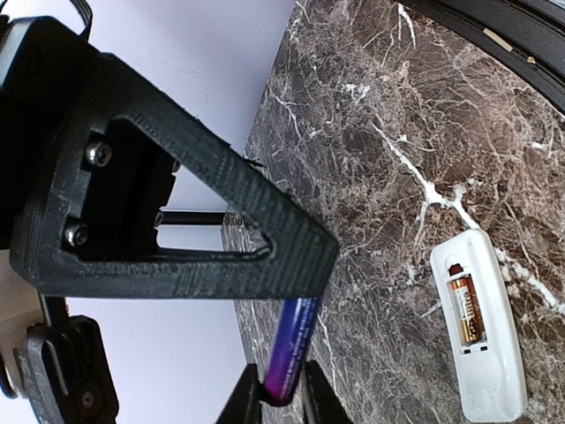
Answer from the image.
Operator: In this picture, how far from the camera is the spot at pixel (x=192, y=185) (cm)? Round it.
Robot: 83 centimeters.
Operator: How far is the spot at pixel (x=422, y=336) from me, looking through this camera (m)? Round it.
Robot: 0.21 meters.
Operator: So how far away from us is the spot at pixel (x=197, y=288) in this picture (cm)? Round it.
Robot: 7 centimeters.
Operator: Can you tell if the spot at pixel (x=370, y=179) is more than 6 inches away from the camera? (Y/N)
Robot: Y.
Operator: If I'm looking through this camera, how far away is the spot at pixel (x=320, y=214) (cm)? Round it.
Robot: 37 centimeters.
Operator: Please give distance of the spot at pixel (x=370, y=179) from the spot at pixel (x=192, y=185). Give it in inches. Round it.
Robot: 25 inches.
